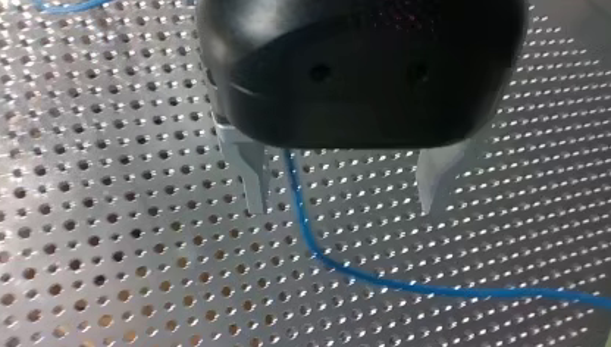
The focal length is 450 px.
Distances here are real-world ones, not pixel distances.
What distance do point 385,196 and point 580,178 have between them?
0.750 ft

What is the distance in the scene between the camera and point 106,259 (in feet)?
1.055

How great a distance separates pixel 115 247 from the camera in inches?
12.80

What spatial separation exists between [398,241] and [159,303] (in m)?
0.202

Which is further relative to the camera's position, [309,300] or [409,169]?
[409,169]

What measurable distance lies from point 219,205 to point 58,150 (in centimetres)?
12.3

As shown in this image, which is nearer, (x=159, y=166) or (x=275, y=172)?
(x=159, y=166)

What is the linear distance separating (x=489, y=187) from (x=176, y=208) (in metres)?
0.290

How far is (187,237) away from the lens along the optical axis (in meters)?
0.340

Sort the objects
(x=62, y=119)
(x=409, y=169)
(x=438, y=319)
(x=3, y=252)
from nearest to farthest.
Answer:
(x=3, y=252), (x=62, y=119), (x=438, y=319), (x=409, y=169)

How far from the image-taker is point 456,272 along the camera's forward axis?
1.305 feet

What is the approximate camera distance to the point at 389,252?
15.13 inches

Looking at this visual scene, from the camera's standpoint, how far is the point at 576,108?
1.600ft

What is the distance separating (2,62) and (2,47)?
1.5 cm

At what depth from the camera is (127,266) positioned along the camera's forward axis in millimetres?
324

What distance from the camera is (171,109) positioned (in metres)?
0.359

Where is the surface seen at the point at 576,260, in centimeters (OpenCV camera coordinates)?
(26.9, 8.7, 43.9)

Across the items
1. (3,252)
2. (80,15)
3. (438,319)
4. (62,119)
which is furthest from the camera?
(438,319)

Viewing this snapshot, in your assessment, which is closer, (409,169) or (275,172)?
(275,172)

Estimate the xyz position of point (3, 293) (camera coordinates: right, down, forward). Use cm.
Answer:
(-20.3, 8.0, 30.0)

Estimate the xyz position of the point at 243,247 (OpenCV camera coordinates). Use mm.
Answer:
(-49, 58, 350)

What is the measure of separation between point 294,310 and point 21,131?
0.791ft

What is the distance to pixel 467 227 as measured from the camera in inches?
16.23
